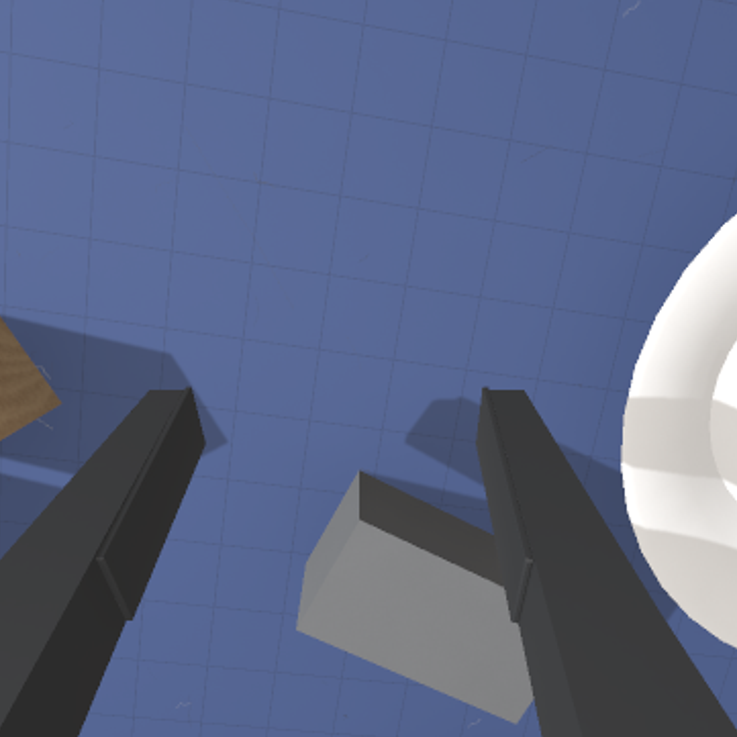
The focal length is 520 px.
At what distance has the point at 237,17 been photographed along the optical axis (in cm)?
11.5

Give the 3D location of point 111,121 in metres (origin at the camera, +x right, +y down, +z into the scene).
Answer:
(-0.061, -0.059, 0.121)

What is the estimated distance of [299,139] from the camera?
0.402ft

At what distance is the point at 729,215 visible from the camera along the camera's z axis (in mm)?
130

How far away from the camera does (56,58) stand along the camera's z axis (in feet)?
0.38

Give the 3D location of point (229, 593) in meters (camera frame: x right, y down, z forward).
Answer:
(-0.039, 0.063, 0.155)

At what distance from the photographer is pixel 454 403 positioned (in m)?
0.14

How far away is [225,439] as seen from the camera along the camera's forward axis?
0.469ft

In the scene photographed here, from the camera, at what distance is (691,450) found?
0.14 meters

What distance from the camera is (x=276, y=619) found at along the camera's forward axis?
15.8cm
